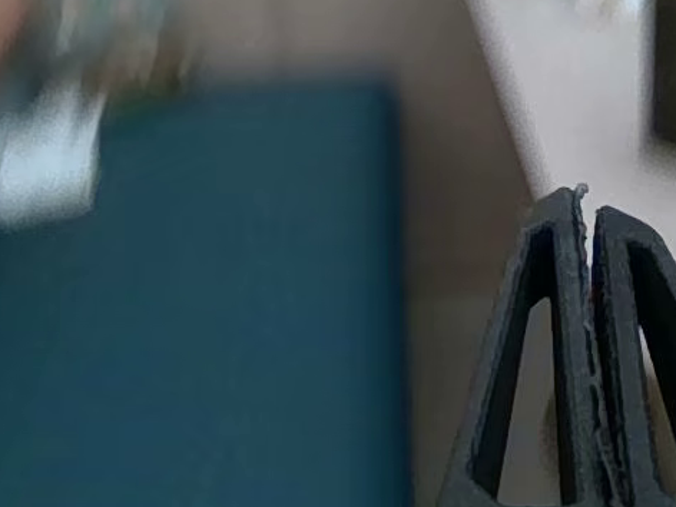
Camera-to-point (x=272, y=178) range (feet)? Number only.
4.0
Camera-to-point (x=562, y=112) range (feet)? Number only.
2.2
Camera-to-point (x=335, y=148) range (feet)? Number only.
4.2
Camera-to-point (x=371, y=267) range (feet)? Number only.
3.4
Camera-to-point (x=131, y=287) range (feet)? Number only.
3.4
